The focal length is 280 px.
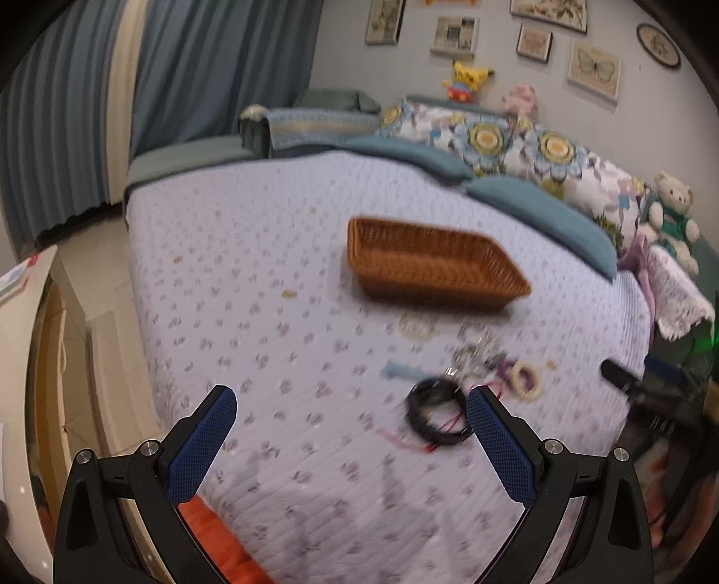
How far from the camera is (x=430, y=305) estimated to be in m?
0.403

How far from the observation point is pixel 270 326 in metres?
0.320

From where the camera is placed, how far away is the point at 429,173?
0.982 meters

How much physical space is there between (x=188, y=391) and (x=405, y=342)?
253mm

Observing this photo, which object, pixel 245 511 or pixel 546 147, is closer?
pixel 245 511

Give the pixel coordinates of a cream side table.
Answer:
(23, 337)

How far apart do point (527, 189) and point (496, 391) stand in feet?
2.858

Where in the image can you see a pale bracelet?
(416, 326)

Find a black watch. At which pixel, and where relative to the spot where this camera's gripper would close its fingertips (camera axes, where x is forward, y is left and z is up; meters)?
(438, 413), offset (0.126, -0.086, -0.073)

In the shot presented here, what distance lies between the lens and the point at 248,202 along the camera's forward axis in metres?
0.619

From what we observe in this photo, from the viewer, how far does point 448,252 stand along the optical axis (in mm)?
503

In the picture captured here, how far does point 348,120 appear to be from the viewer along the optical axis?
1.238m

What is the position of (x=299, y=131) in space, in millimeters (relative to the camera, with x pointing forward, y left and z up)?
(1086, 251, 815)

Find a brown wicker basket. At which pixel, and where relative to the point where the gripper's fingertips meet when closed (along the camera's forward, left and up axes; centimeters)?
[432, 263], offset (35.6, -14.2, 11.4)

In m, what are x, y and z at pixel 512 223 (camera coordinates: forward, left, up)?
(0.770, -0.519, 0.272)

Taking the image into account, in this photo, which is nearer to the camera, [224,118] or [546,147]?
[546,147]

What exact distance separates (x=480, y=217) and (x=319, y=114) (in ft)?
3.167

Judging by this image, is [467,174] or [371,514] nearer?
[371,514]

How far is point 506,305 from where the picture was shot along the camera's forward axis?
1.296 feet

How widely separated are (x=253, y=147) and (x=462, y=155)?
104.6cm

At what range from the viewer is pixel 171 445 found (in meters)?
0.065
